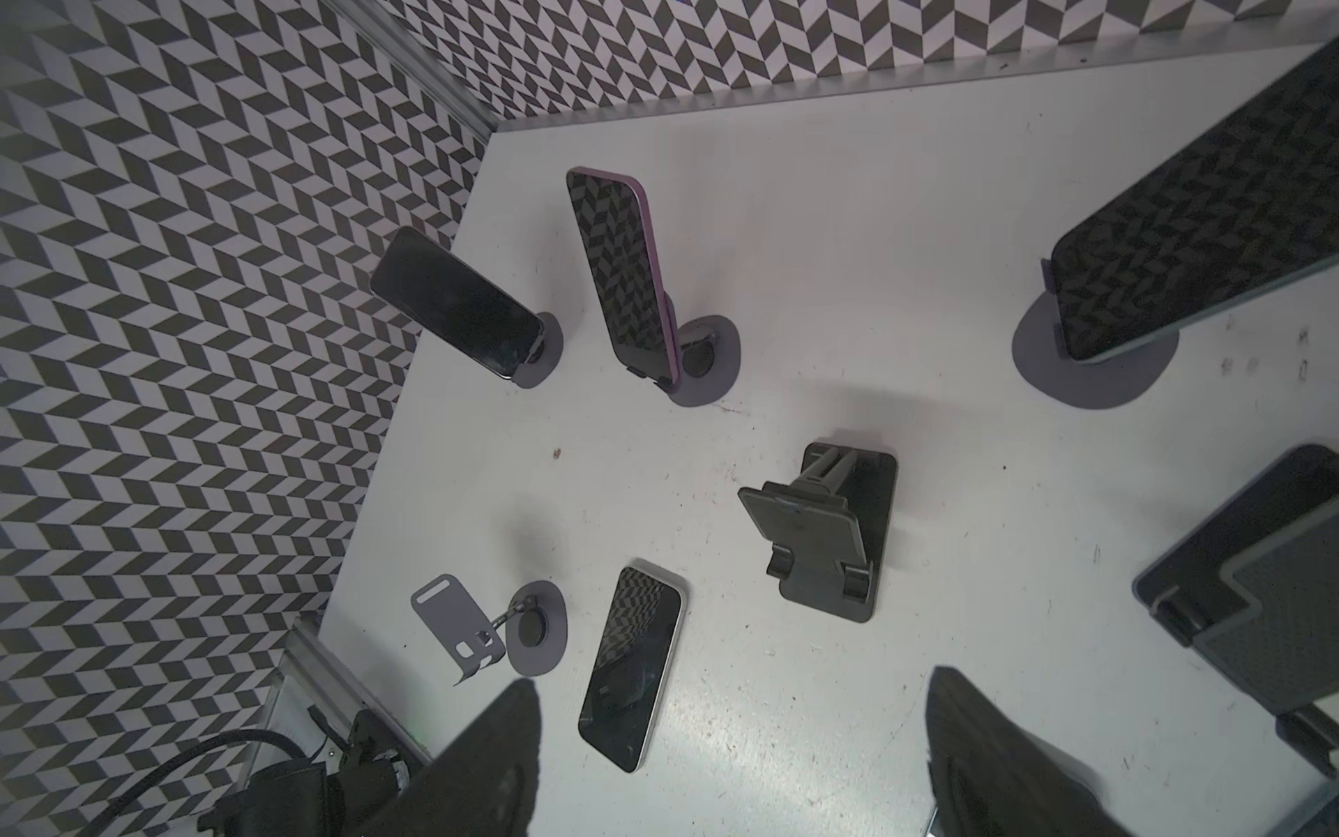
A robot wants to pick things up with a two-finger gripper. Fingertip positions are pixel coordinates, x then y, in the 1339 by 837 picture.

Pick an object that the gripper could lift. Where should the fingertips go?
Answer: [[801, 575], [807, 441]]

